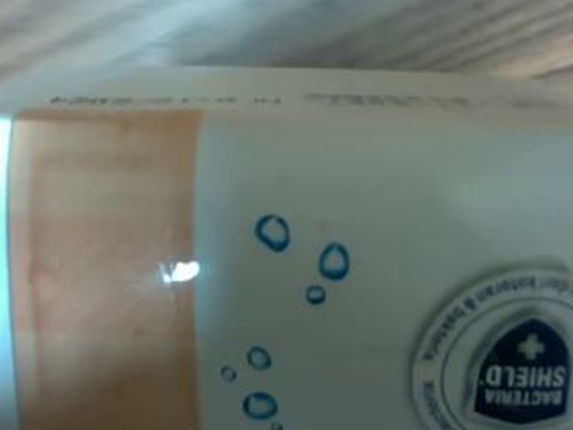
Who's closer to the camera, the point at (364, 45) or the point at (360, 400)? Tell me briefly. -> The point at (360, 400) sits closer.
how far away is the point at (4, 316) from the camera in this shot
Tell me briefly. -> Its depth is about 6.1 centimetres.
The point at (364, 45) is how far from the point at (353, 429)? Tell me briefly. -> I get 10.8 centimetres.
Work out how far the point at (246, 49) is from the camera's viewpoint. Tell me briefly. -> 14.8 centimetres.
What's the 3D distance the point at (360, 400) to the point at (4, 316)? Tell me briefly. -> Somewhere around 3.9 centimetres.
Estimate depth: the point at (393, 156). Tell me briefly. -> The point at (393, 156) sits about 5.5 centimetres away.
